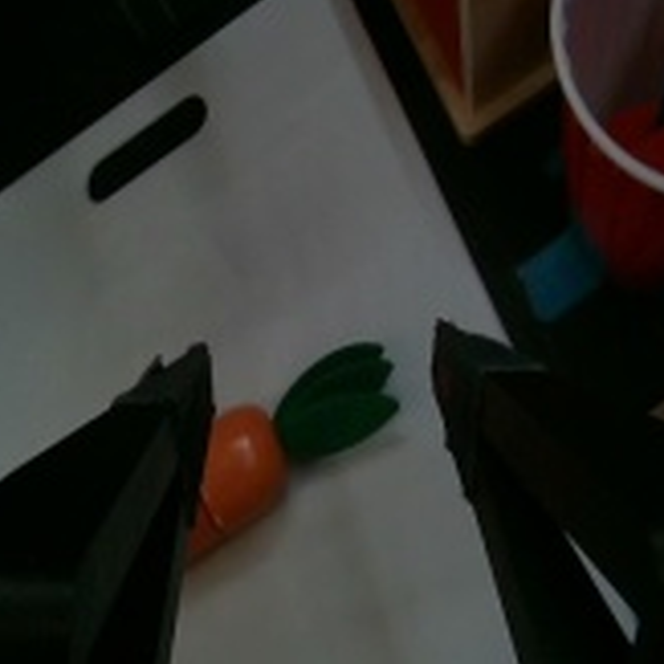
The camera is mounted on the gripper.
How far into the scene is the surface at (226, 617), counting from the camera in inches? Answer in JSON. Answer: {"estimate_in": 11.4}
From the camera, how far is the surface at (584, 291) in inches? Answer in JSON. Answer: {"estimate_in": 11.2}
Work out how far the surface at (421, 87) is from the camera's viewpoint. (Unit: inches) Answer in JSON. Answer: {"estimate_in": 13.1}
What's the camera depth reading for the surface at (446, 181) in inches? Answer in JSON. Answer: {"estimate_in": 12.4}
